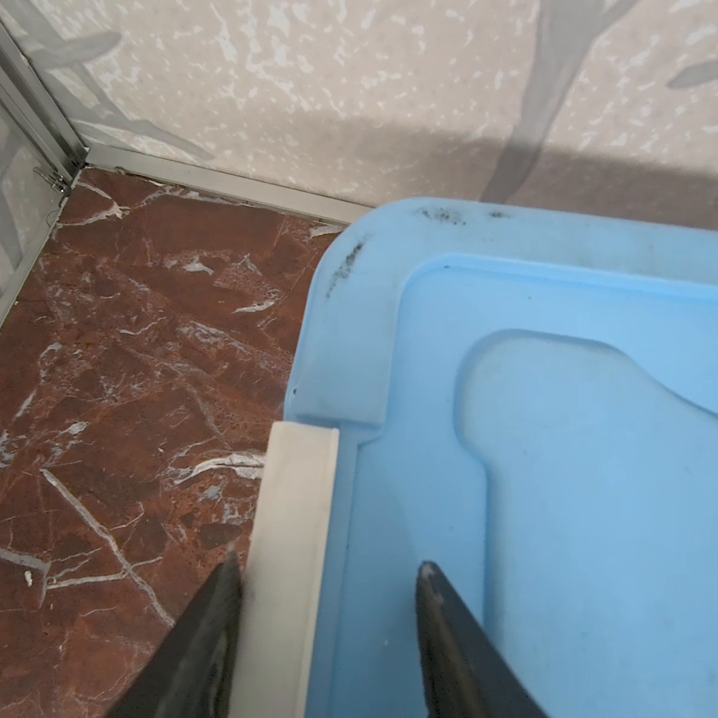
(1) Fingertips to the blue lid: how far in millimeters?
Solution: 89
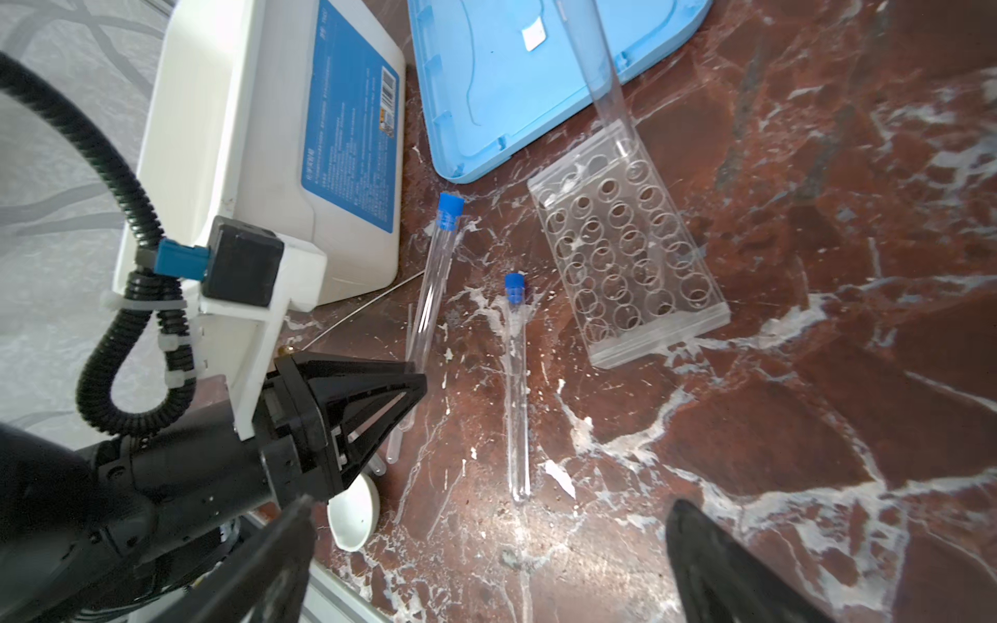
(2) Fingertips to the smooth white plastic tub at x=223, y=146: how far in millimeters?
Solution: 261
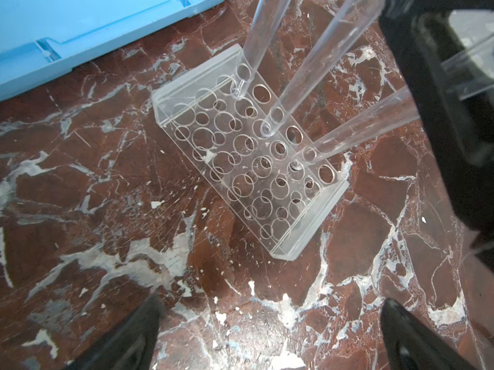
(3) Fingertips to the blue lid at x=25, y=31: how far in millimeters?
Solution: 218
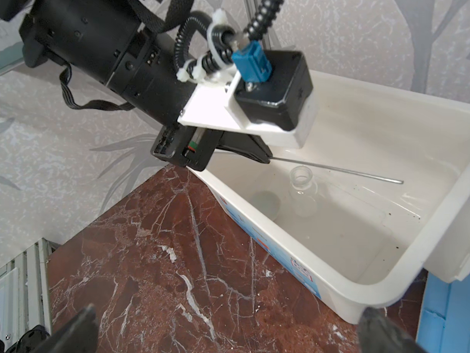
(4) Fingertips to the white tub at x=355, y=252: how far in millimeters?
Solution: 349
